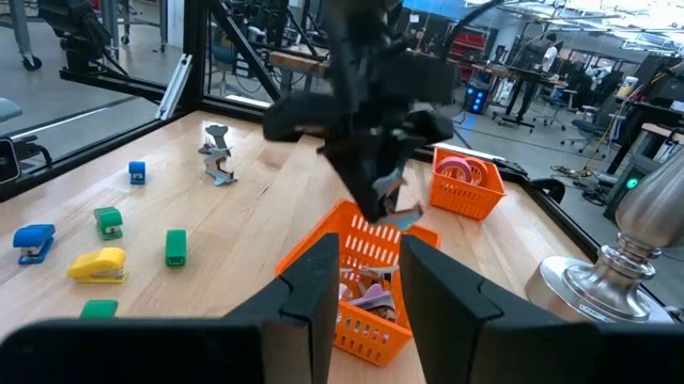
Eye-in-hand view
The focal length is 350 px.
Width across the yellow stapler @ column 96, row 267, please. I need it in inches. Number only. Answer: 1.0
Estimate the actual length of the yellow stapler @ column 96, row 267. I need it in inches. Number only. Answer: 1.5
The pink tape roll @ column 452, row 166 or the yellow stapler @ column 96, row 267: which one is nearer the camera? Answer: yellow stapler
